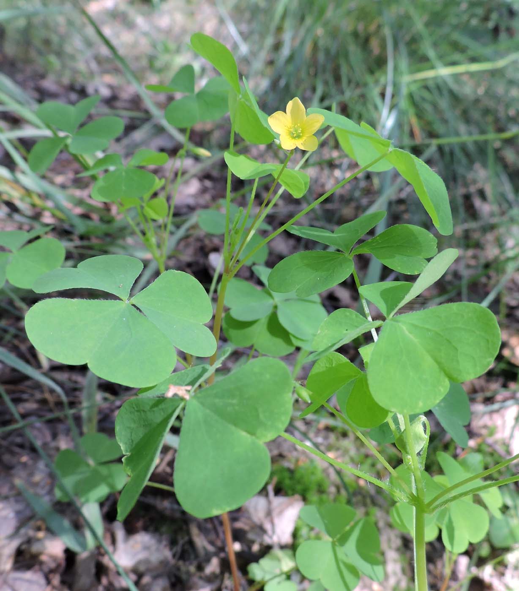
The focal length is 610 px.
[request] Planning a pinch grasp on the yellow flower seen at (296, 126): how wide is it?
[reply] 1.1 cm
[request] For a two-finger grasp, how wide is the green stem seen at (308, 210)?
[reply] 0.1 cm
